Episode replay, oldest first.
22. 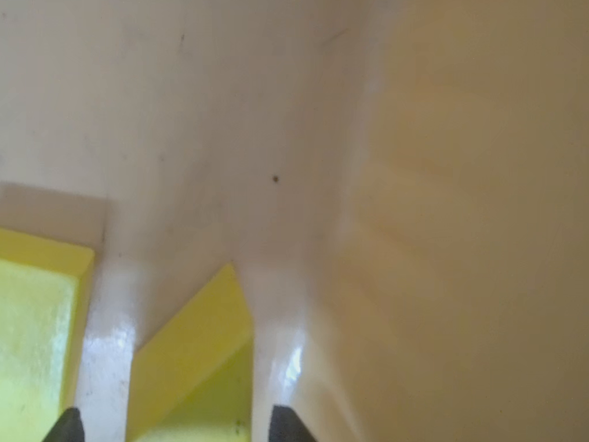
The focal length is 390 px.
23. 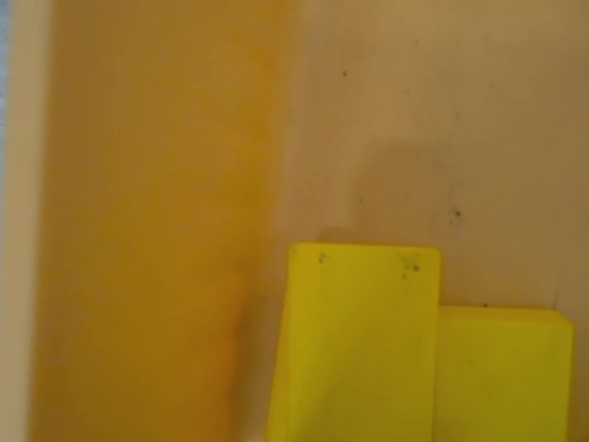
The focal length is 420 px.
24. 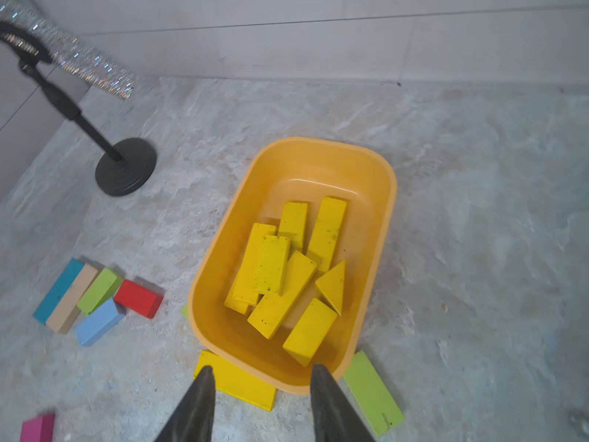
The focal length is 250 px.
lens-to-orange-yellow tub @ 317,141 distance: 0.312 metres
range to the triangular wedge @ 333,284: 0.267 metres
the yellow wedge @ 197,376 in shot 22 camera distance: 0.083 metres
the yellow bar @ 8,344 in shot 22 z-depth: 0.080 metres
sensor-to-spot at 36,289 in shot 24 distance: 0.338 metres
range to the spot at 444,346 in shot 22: 0.082 metres
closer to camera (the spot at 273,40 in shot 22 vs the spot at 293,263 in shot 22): The spot at 273,40 in shot 22
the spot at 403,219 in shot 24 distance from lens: 0.323 metres
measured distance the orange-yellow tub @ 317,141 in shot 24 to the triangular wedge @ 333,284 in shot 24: 0.160 metres
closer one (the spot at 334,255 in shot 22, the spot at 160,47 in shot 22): The spot at 160,47 in shot 22
